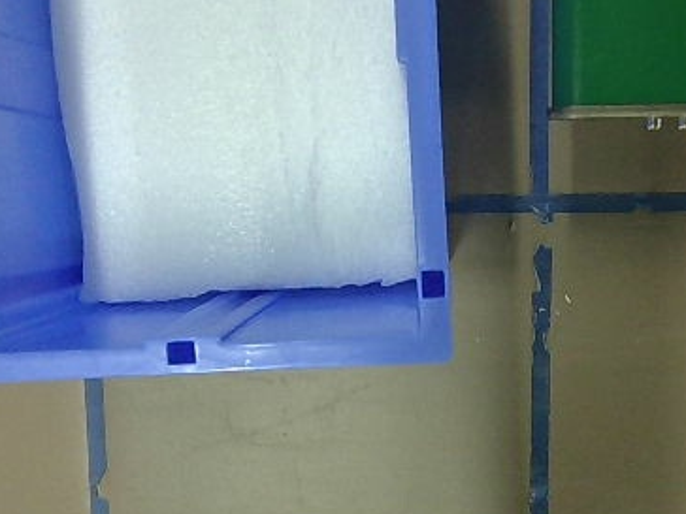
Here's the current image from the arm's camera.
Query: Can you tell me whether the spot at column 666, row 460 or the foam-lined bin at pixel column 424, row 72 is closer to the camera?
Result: The foam-lined bin at pixel column 424, row 72.
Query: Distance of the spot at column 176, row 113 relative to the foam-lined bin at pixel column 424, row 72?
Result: 15.8 centimeters.
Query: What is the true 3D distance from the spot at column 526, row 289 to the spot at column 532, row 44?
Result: 12.4 centimeters.
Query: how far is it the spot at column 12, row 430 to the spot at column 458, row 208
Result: 26.8 centimeters.
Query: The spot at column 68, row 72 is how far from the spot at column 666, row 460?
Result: 35.8 centimeters.
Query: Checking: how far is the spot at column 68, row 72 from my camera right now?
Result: 42.9 centimeters.
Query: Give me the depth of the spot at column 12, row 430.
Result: 48.3 centimeters.
